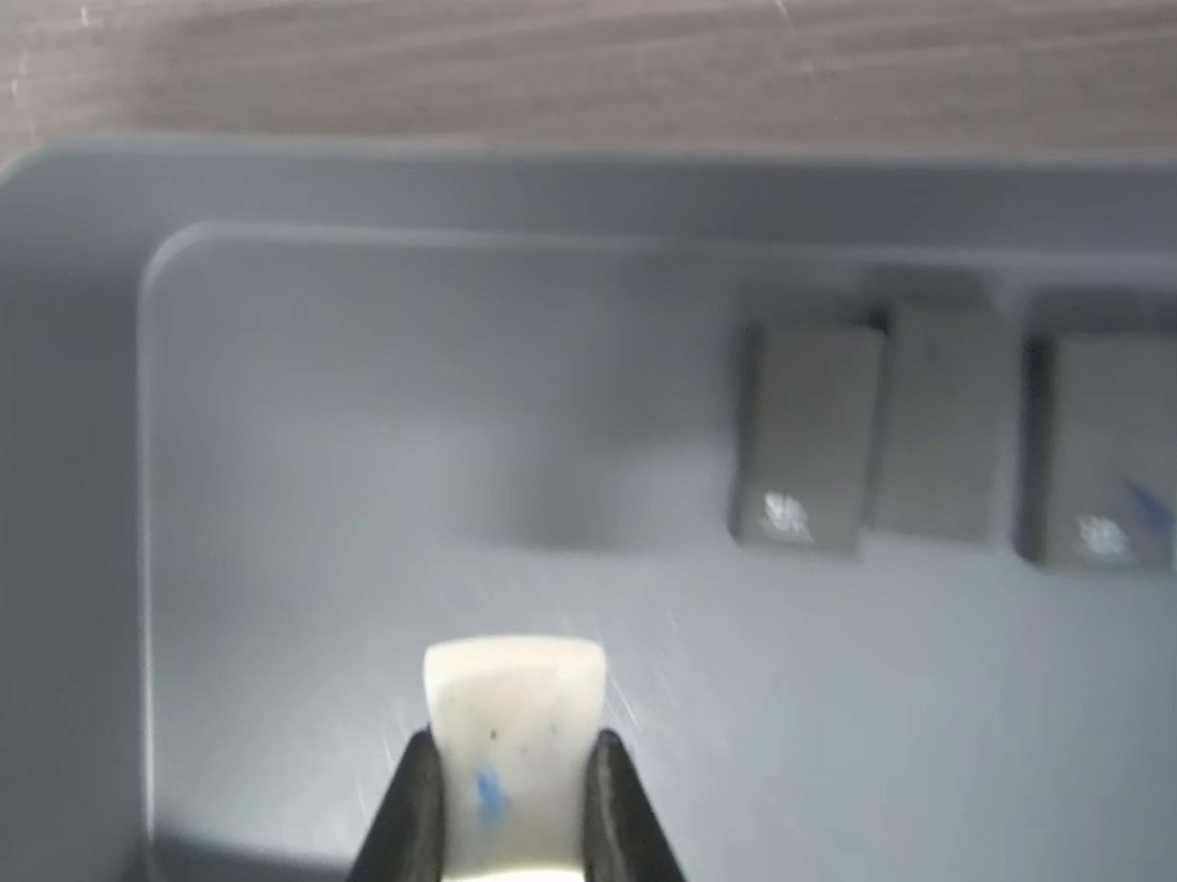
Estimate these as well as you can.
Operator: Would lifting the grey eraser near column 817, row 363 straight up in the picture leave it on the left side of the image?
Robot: no
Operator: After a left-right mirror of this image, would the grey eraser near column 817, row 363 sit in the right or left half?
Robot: left
